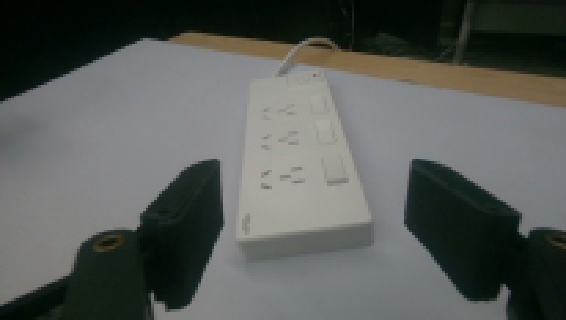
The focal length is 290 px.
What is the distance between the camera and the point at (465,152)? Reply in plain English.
Its depth is about 24 cm.
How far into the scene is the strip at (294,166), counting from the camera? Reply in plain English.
About 22 cm.
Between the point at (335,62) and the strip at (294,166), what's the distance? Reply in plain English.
My estimate is 27 cm.
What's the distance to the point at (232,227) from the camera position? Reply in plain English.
Roughly 21 cm.
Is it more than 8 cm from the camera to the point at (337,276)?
Yes.
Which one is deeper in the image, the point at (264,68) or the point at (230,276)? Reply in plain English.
The farther one is the point at (264,68).
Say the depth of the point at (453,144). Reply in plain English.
Roughly 24 cm from the viewpoint.
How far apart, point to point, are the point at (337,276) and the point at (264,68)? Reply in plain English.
Estimated: 32 cm.
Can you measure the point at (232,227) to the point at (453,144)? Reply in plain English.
About 19 cm.
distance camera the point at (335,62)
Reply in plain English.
About 43 cm from the camera.
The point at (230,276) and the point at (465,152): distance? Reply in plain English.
Straight line: 21 cm.
